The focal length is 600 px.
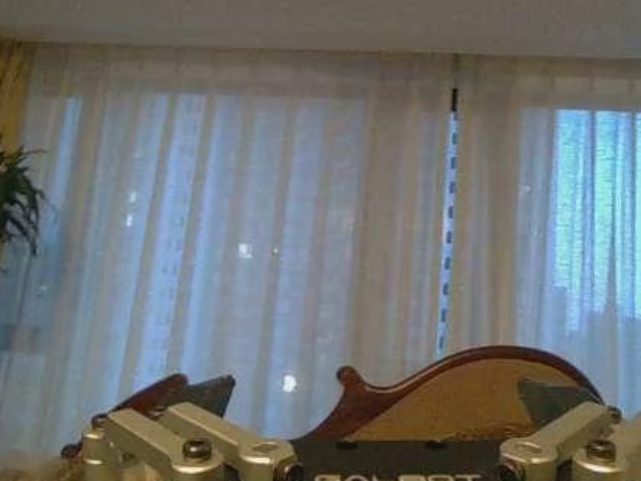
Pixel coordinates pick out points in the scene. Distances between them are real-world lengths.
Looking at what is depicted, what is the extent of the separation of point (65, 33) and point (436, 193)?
1742 mm

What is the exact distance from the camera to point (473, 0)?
80.33 inches

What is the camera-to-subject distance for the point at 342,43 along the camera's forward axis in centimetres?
246.5

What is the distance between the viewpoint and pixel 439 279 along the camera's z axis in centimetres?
247.0

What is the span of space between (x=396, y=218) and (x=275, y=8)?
37.65 inches

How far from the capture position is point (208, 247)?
8.654ft

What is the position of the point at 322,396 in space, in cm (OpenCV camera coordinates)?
(1.3, 63.9, 244.5)

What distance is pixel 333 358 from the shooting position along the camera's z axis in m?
2.456

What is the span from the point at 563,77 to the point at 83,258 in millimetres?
2252

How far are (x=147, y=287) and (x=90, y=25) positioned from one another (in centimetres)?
111.9

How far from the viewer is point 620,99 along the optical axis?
2509 millimetres

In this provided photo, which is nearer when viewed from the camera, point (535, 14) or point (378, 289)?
point (535, 14)

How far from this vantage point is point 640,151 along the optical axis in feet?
8.047

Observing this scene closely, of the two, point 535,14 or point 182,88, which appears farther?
point 182,88

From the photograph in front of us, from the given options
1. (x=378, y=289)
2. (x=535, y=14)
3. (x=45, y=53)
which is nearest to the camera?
(x=535, y=14)

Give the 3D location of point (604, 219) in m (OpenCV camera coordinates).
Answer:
(1.176, -0.086, 2.427)

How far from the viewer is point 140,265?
8.757 ft

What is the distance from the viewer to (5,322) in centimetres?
271.6

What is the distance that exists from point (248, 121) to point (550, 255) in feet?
4.699

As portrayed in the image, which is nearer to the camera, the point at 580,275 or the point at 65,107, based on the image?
the point at 580,275

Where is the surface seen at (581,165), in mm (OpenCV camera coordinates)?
(1103, -315, 2487)

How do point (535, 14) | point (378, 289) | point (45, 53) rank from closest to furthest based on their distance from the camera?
1. point (535, 14)
2. point (378, 289)
3. point (45, 53)

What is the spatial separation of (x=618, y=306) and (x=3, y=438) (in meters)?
2.627
